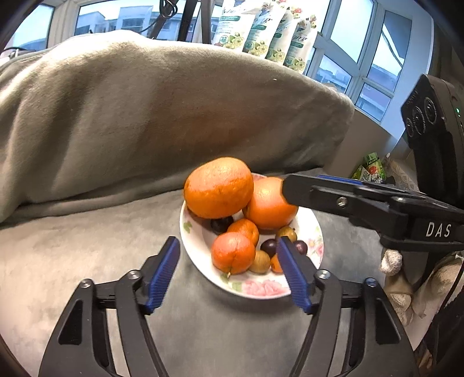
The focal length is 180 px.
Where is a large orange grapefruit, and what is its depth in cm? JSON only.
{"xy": [218, 189], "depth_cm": 15.6}
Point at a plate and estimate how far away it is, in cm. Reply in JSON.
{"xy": [197, 236], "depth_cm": 18.1}
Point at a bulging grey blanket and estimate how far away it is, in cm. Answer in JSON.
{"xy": [107, 119], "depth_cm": 13.4}
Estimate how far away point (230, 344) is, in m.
0.123
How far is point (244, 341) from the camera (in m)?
0.127
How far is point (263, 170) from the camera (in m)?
0.314
